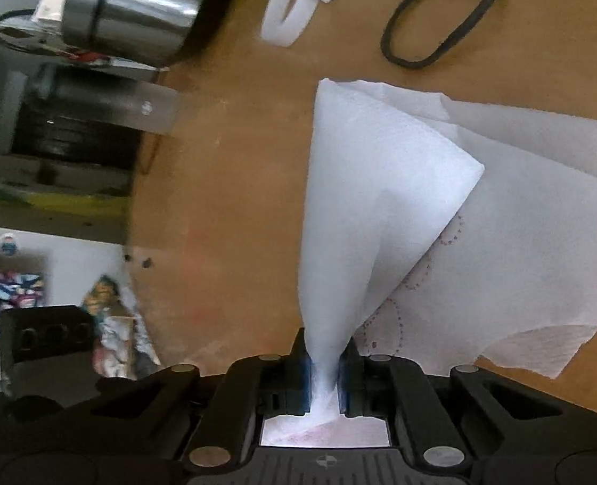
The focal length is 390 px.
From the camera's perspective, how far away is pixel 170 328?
0.38 metres

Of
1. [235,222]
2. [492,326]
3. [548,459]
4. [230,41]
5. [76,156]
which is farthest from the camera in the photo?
[76,156]

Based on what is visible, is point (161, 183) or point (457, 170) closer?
point (457, 170)

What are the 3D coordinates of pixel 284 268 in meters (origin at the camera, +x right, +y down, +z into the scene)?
(-0.007, 0.013, 0.202)

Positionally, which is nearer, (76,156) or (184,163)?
(184,163)

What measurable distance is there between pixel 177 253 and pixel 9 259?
1.70 meters

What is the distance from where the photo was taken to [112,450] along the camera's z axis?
0.06m

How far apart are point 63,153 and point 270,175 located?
4630 mm

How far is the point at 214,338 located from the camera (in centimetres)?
27.3

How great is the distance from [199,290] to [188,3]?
0.933ft

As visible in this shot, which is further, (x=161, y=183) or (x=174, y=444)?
(x=161, y=183)

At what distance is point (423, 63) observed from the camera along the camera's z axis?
0.13m

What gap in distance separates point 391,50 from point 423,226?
8.5 cm

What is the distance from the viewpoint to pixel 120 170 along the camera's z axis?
4.03 metres

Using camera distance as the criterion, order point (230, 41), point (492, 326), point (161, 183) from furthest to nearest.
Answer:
point (161, 183) > point (230, 41) > point (492, 326)

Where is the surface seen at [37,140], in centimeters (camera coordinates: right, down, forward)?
(-302.4, -116.8, 374.2)

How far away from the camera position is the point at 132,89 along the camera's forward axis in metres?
0.46

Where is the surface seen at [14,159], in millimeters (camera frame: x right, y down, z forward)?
(-3001, -867, 3321)

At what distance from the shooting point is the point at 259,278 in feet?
0.74

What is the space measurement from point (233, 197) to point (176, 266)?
0.15m

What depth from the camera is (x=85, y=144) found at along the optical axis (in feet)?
13.14

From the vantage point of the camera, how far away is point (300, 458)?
0.187ft

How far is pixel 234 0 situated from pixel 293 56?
0.729ft
